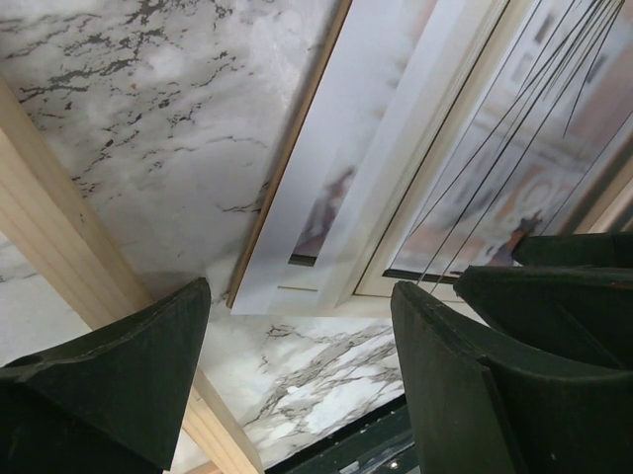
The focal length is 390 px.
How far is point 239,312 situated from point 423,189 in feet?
0.307

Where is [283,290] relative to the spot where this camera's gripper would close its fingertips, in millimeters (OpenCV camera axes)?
(-9, 2, 16)

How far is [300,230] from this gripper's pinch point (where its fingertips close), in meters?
0.023

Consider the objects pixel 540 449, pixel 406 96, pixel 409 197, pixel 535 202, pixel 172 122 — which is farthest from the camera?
pixel 535 202

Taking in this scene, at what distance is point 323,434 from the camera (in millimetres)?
262

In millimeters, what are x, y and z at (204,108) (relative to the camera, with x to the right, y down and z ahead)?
(-34, -40, 116)

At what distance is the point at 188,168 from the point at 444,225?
11.8 centimetres

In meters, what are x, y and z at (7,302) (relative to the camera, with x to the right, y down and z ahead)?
(-0.101, 0.020, 0.124)

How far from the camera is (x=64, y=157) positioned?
0.108 m

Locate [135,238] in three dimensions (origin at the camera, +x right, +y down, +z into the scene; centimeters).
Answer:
(-6.2, -0.1, 13.0)

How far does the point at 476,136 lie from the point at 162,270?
0.135 metres

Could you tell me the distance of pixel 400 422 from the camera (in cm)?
30.3

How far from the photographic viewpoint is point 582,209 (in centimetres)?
22.5

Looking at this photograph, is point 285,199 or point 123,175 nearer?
point 123,175

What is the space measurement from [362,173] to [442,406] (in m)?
0.086

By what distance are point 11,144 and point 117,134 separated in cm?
2.8

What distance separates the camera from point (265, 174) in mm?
136

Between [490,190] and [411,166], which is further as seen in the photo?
[490,190]

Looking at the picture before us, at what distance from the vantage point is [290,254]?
0.509 feet

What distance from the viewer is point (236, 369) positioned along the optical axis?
0.618 ft

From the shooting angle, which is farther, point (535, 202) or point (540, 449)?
point (535, 202)

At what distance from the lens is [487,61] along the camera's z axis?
142mm

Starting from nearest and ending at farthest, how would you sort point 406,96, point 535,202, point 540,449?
point 540,449, point 406,96, point 535,202

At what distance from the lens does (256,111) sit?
0.122 meters

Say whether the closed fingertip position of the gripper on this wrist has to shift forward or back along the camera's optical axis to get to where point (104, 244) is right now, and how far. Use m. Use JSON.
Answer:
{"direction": "back", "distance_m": 0.032}

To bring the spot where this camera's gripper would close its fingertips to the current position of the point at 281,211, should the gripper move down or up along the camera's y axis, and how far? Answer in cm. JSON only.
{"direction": "up", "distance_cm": 3.0}

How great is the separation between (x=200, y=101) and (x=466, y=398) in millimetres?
105
